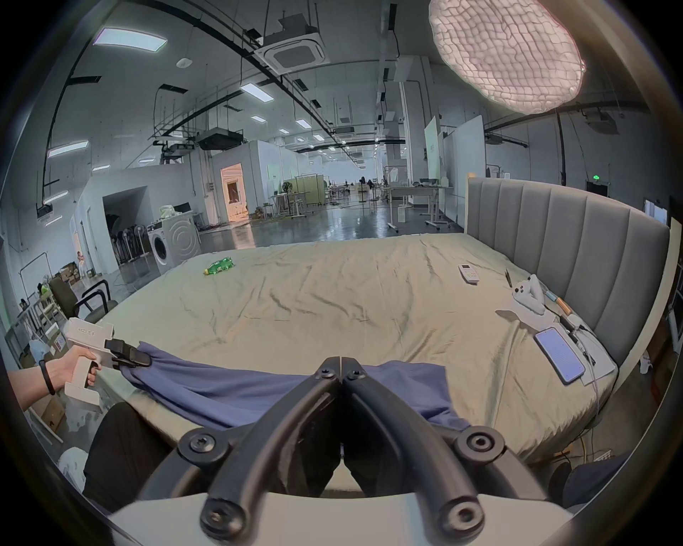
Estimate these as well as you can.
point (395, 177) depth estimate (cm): 653
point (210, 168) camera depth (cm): 617
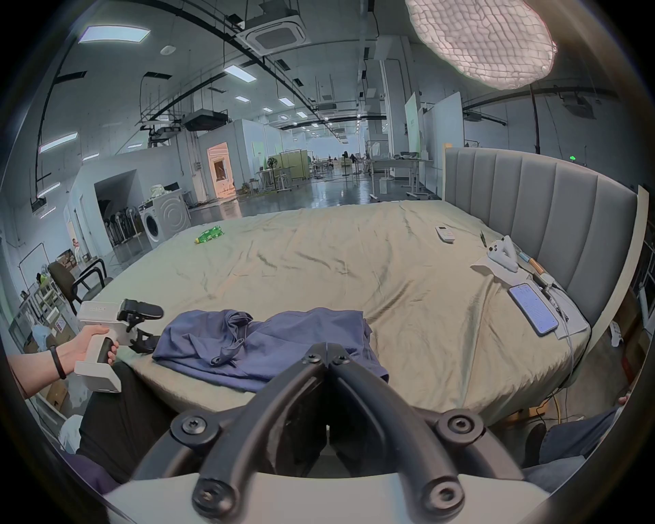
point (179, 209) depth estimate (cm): 231
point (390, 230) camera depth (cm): 74
